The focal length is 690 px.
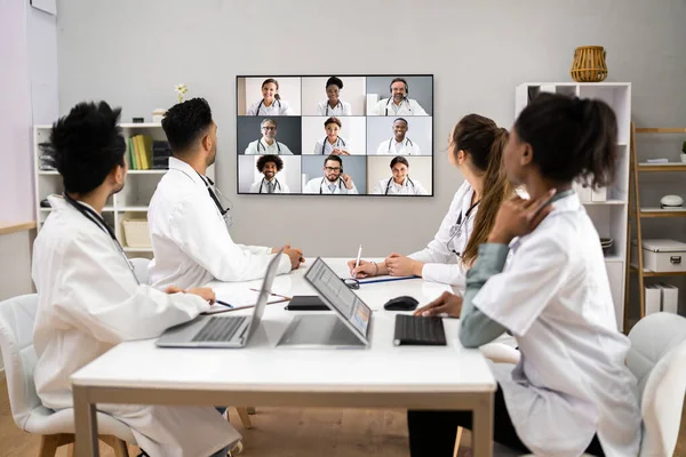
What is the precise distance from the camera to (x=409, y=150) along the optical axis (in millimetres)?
4742

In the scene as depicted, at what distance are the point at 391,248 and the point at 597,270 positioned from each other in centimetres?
321

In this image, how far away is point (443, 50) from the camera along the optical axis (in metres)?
4.70

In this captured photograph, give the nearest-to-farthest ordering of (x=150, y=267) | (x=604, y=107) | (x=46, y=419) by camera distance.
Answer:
(x=604, y=107)
(x=46, y=419)
(x=150, y=267)

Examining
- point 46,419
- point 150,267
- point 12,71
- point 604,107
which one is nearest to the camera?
point 604,107

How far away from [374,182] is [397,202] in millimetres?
214

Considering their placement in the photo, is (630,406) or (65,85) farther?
(65,85)

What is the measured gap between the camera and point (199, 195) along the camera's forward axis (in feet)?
8.35

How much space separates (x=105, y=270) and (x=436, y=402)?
0.92 m

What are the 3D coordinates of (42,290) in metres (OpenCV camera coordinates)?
(-0.80, 0.17, 1.83)

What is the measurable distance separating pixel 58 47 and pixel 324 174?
2090 millimetres

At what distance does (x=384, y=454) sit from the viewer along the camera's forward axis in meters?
2.87

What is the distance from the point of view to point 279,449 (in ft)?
9.62

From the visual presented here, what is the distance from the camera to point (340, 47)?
4746 millimetres

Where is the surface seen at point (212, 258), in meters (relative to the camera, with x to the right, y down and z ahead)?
(-0.47, 0.11, 2.50)

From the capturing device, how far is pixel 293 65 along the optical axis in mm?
4793

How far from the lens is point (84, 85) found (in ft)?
16.1

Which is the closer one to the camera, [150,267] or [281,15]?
[150,267]

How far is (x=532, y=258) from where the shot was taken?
5.10 ft

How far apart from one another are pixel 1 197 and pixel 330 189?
6.87ft

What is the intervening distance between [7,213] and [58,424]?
2.73 meters

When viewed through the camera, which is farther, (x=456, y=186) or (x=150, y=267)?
(x=456, y=186)

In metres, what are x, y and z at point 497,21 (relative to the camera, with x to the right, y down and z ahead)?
(1.05, -1.40, 4.67)
